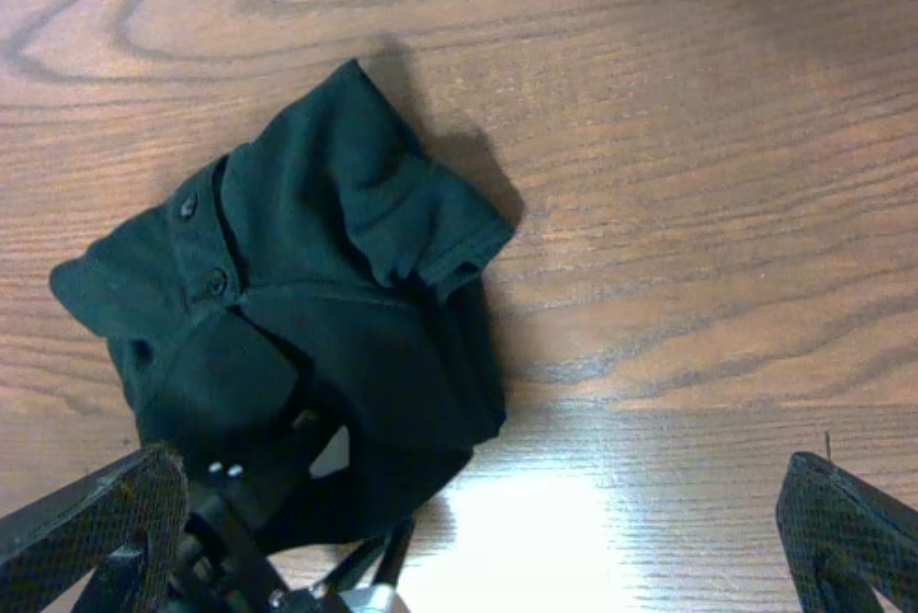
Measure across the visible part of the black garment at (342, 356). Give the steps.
Actual size ≈ 19.5 cm
Edge pixels: (209, 167), (436, 490)
Size in pixels = √((436 − 209)² + (490 − 167)²) = 395 px
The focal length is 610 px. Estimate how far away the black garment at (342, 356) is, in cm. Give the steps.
Depth = focal length × actual size / size in pixels = 610 × 19.5 / 395 = 30.1 cm
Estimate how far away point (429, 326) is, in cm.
29.5
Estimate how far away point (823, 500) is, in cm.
8.4
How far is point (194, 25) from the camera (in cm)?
37.1
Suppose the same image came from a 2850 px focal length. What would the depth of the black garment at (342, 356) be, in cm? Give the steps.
Depth = focal length × actual size / size in pixels = 2850 × 19.5 / 395 = 140.7 cm
